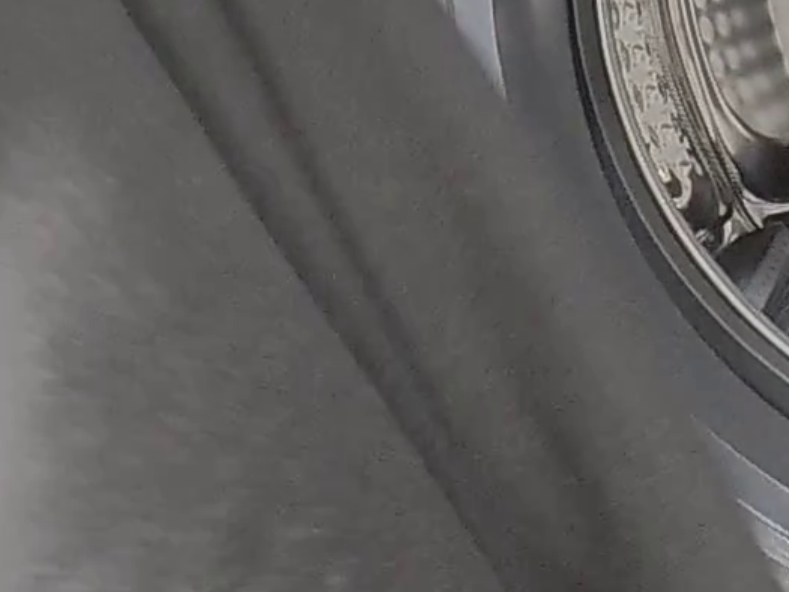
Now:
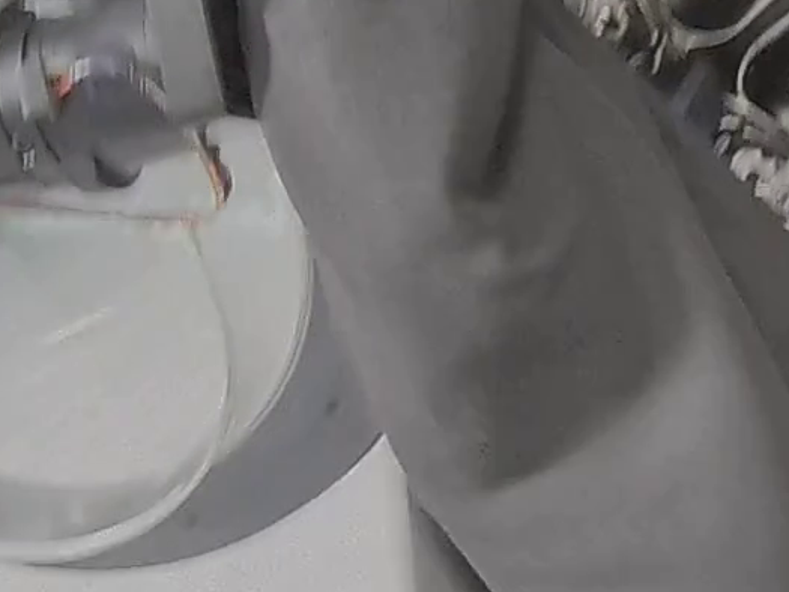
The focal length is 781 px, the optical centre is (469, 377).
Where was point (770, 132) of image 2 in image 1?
out of view
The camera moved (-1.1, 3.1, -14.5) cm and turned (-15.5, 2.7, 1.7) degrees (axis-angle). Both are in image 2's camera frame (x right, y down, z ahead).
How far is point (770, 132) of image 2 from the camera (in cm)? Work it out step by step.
In image 1: out of view, so can't triangulate
Depth ≈ 61.6 cm
